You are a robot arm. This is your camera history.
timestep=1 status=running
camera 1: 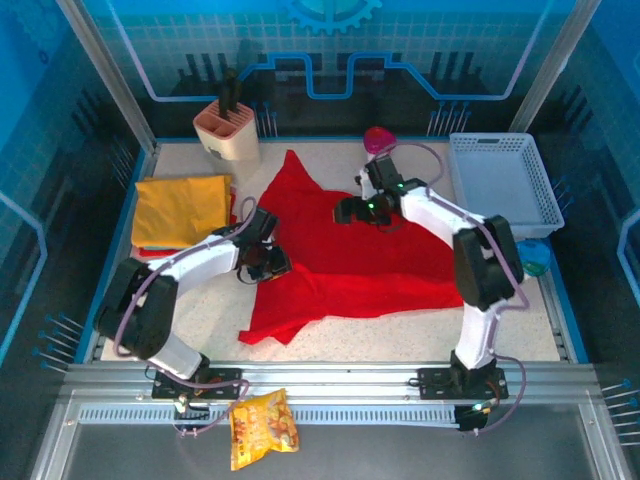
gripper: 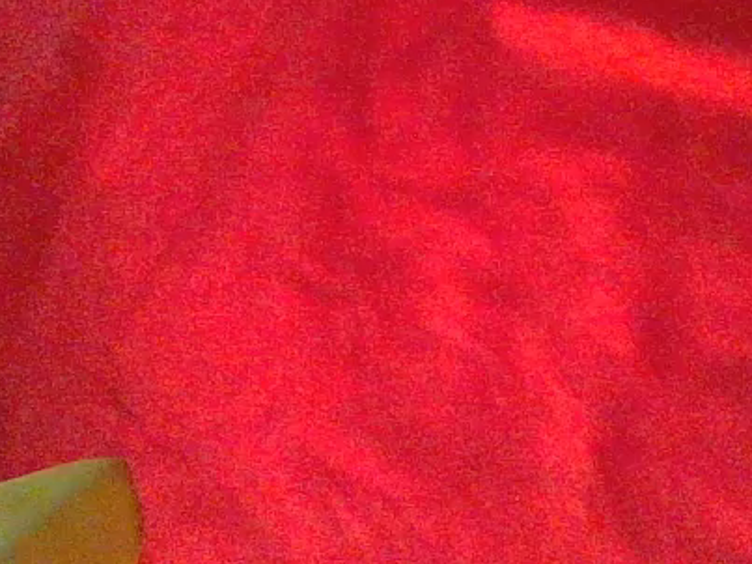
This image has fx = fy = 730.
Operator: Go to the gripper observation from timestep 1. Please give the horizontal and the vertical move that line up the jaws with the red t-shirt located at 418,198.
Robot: 1.1 cm left and 0.1 cm up
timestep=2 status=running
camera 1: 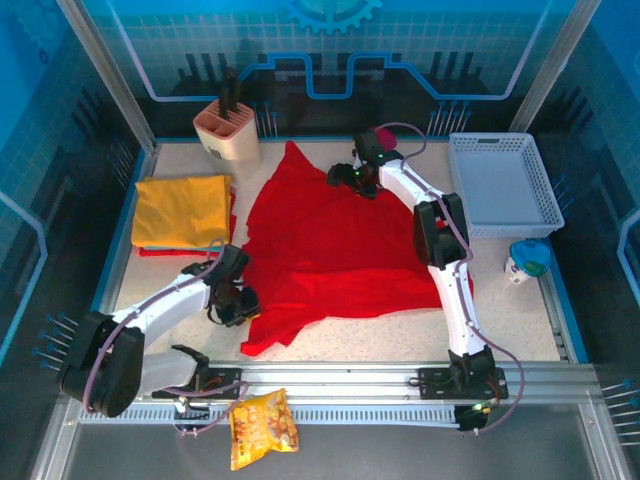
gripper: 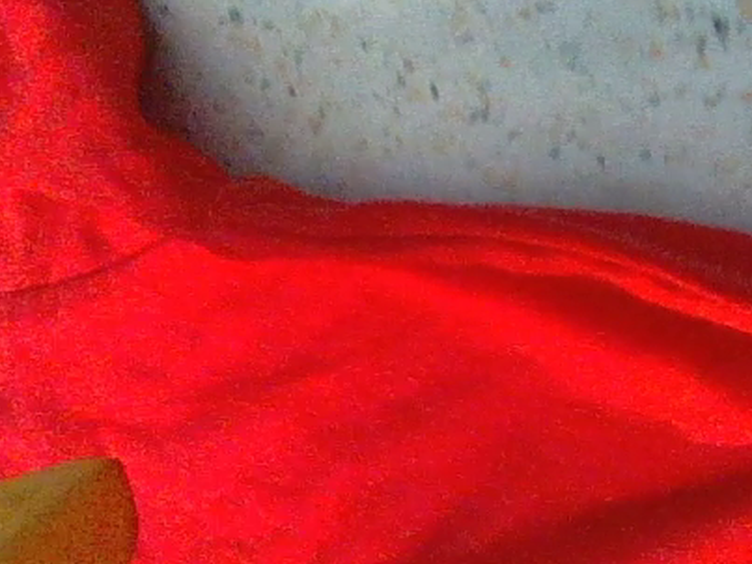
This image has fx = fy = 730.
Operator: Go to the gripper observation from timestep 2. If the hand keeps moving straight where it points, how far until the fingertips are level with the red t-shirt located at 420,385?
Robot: Roughly 2.8 cm
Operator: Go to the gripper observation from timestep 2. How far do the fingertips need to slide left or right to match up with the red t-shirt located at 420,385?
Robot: 0.8 cm left
